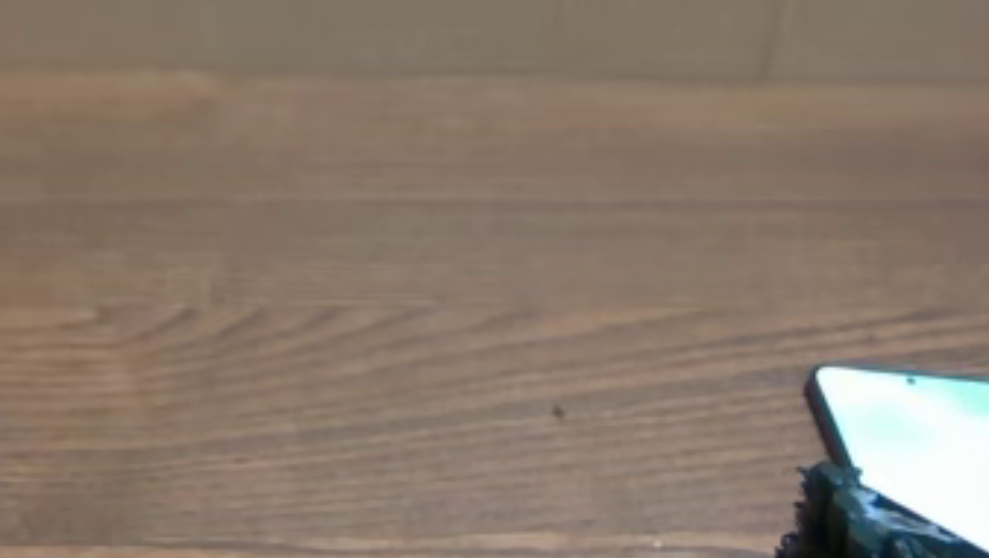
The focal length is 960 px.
Right now, the phone is 320 millimeters from the gripper tips.
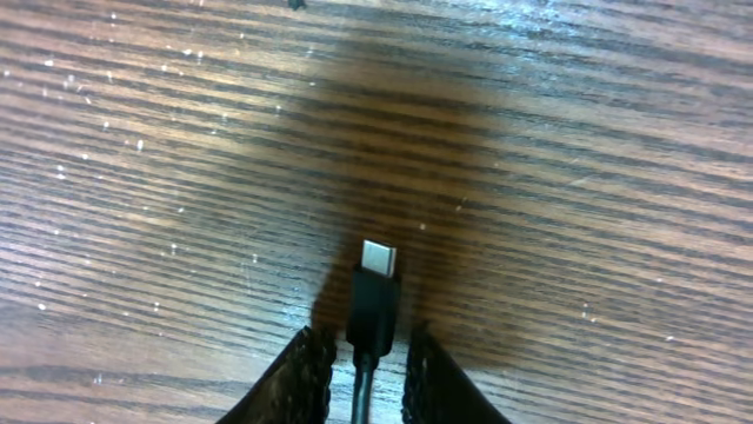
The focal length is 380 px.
Right now, the black plug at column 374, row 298 is 15 millimeters from the gripper tips.
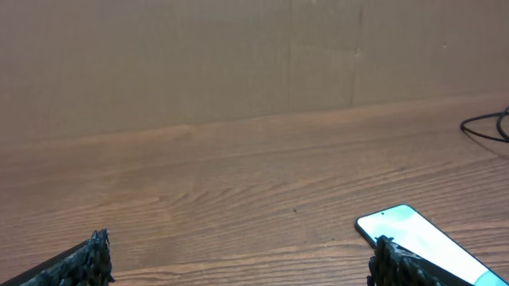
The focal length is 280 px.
Right now, the phone is 277 millimeters from the gripper tips.
